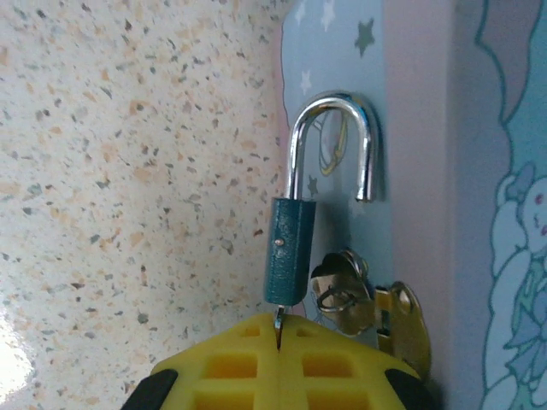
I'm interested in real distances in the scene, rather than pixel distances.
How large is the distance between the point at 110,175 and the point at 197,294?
49mm

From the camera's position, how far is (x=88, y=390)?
0.108 metres

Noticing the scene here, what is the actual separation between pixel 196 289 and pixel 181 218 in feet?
0.084

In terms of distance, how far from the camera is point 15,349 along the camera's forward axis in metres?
0.098

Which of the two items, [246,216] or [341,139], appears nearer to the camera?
[341,139]

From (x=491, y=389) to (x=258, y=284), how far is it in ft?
0.254

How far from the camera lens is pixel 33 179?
0.094m

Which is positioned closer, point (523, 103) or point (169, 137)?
point (523, 103)

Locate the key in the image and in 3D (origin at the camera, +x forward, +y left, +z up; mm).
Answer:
[279, 328], at (81, -1, -29)

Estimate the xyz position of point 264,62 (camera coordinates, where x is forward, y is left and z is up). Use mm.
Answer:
(113, 3, 49)

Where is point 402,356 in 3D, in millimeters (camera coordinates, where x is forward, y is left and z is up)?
(69, -27, -31)

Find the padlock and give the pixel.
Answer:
[291,252]

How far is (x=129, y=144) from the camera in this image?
0.102 metres

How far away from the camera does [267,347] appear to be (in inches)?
2.84

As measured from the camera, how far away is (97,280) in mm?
104

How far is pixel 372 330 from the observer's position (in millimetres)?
79

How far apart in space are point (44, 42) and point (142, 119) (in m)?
0.031

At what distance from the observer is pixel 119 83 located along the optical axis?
9.8cm
